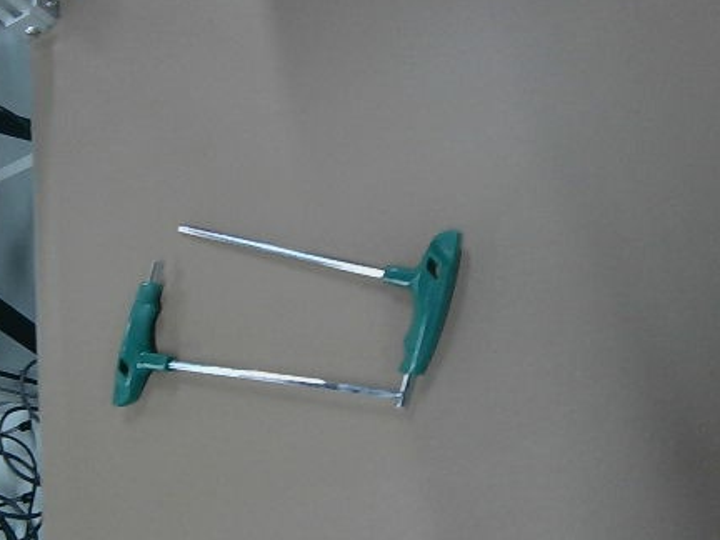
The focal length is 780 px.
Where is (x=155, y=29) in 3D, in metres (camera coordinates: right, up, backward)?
(-0.160, 0.189, -0.598)

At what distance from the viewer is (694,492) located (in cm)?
36.4

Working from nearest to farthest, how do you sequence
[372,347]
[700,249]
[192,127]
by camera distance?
[700,249] → [372,347] → [192,127]

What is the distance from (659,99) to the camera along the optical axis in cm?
42.8

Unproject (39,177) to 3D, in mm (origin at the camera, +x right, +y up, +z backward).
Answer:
(-253, 73, -595)

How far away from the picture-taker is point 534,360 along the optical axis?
0.409 meters

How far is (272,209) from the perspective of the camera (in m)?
0.501

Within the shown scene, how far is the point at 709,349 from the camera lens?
0.380 m

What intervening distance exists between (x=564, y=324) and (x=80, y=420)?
31.6 centimetres

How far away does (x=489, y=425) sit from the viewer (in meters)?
0.407

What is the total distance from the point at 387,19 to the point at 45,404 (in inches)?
13.72

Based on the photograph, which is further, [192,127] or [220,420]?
[192,127]

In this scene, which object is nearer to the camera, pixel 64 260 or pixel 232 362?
pixel 232 362

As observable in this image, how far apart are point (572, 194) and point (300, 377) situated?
7.22 inches

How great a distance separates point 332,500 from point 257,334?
112mm

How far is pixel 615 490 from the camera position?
0.376 metres

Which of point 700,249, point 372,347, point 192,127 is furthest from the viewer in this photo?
point 192,127

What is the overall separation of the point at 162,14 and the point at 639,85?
36.1cm

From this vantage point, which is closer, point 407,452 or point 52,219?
point 407,452

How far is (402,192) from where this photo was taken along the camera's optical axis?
469mm

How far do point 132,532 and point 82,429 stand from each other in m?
0.081

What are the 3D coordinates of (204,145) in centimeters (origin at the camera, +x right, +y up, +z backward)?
(-11.0, 8.8, -54.0)

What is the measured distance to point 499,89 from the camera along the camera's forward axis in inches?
18.34
